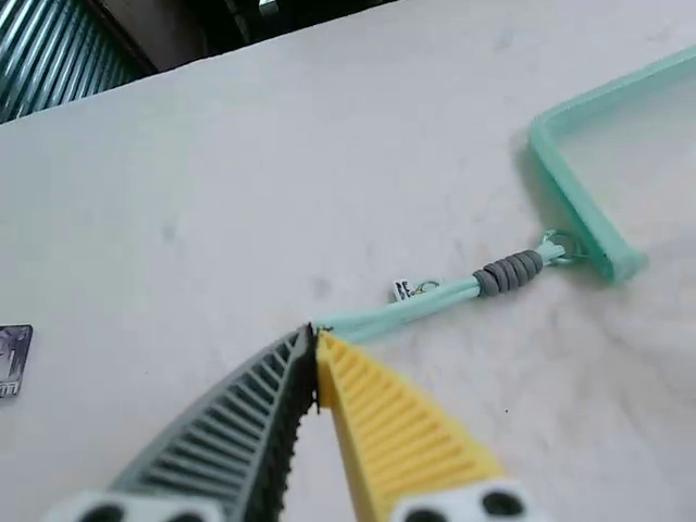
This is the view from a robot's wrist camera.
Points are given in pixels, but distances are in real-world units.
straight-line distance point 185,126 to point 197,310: 19 cm
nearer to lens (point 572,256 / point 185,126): Point 572,256
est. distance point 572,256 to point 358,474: 22 cm
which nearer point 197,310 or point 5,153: Point 197,310
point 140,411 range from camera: 28 cm
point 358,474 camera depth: 9 cm
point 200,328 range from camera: 31 cm
